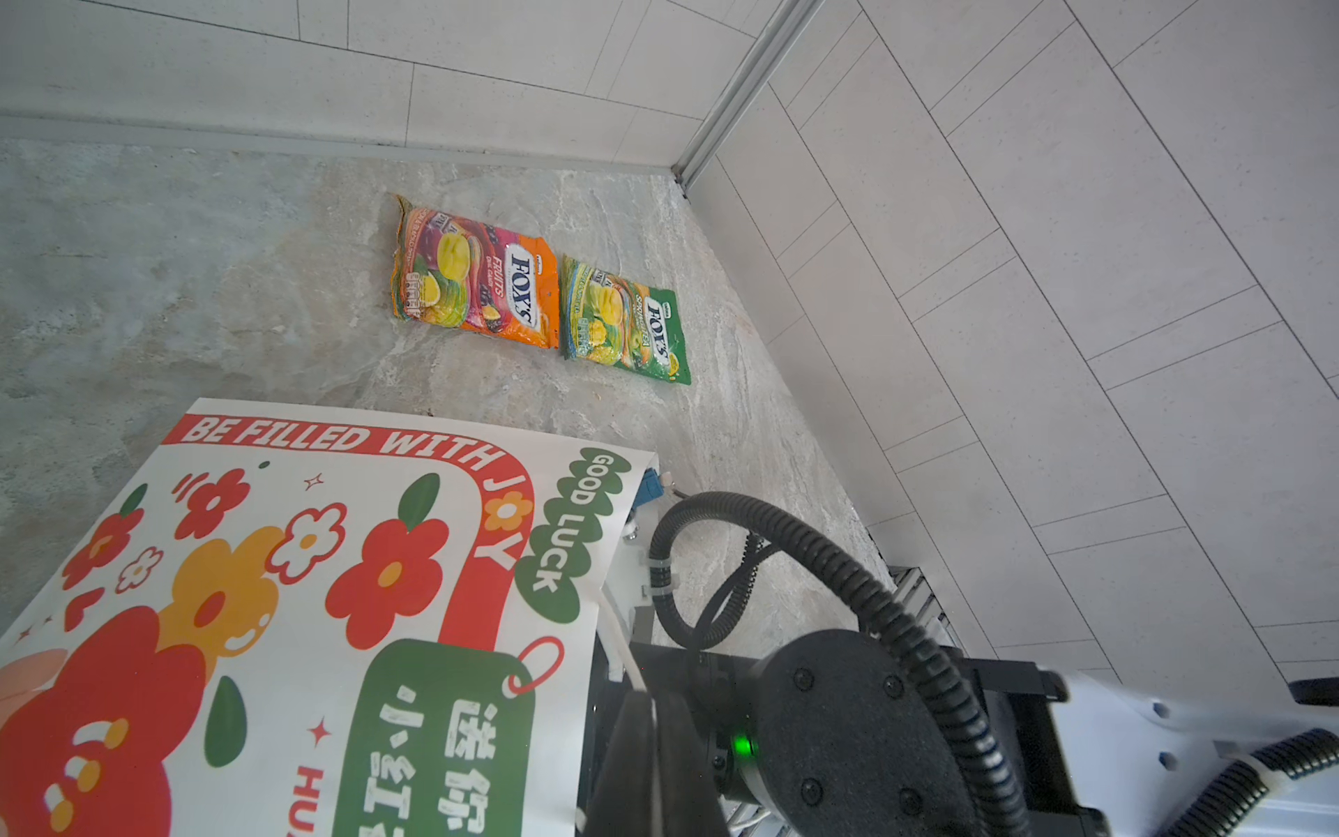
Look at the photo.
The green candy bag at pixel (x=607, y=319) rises 28 mm from the table.
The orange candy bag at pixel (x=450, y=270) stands 36 mm high.
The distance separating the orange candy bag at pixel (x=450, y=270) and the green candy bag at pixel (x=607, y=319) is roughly 176 mm.
